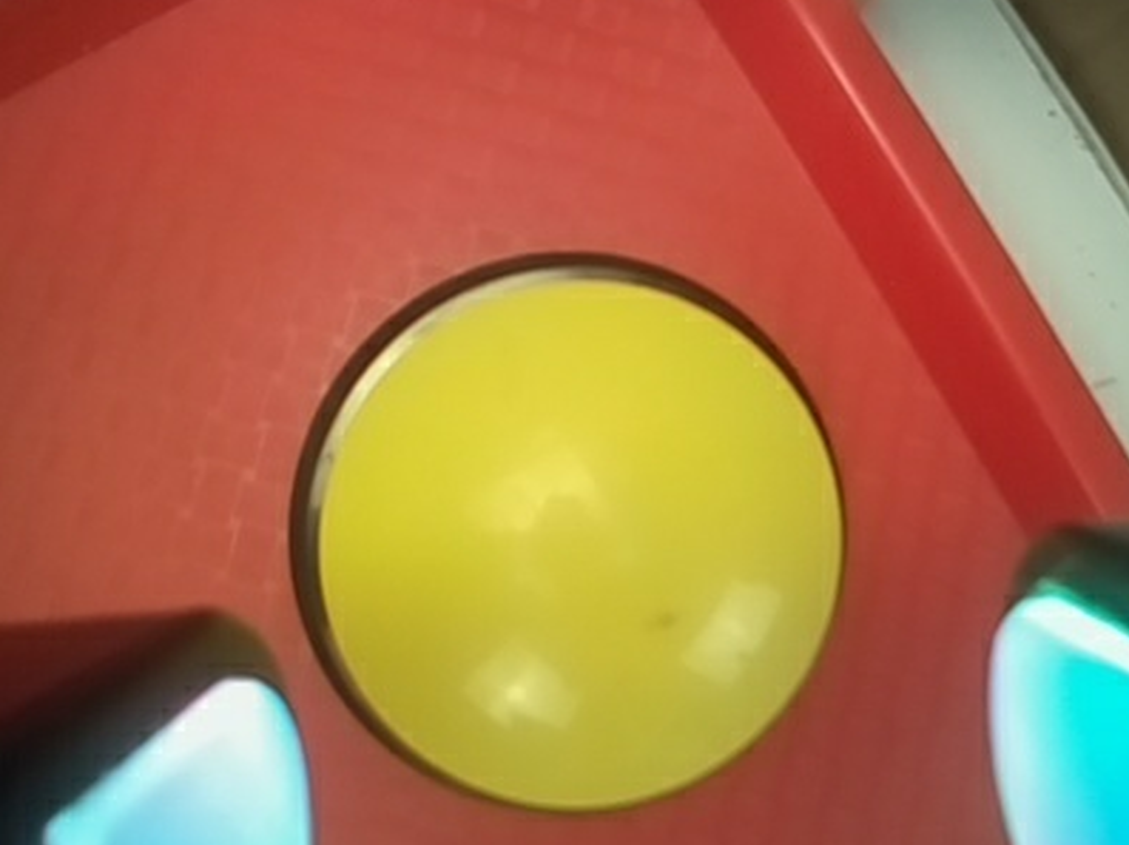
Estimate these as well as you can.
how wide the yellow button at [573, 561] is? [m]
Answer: Close to 0.071 meters.
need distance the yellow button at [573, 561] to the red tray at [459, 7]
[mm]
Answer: Around 101 millimeters.
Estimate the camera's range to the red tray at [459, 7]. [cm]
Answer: Roughly 16.6 centimeters from the viewpoint.
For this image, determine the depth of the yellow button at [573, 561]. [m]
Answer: 0.121 meters or so.
